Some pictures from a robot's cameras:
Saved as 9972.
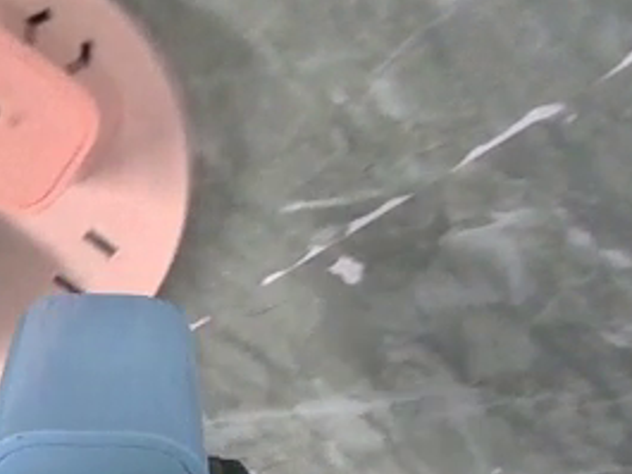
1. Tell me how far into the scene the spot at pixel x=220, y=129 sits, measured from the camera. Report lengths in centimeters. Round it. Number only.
26
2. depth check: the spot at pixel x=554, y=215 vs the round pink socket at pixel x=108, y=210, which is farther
spot at pixel x=554, y=215
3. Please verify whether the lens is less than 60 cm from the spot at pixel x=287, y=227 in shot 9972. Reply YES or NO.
YES
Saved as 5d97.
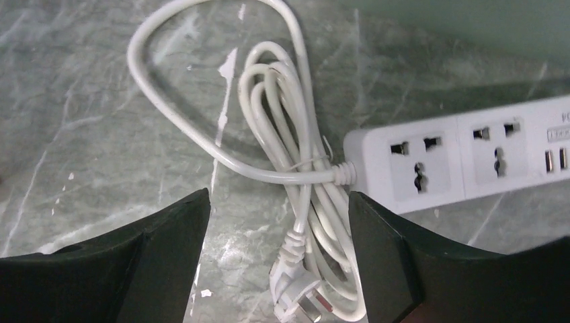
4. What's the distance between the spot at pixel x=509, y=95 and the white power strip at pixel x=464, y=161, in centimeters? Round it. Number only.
8
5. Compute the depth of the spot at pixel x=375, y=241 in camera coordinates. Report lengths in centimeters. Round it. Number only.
10
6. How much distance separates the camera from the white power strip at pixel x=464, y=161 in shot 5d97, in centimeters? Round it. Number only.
16
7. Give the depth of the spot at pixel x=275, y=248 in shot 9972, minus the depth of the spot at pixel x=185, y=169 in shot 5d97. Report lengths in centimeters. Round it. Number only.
6
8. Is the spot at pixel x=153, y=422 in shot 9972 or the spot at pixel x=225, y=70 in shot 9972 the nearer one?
spot at pixel x=153, y=422 in shot 9972
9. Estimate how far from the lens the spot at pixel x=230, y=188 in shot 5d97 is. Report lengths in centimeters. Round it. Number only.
21
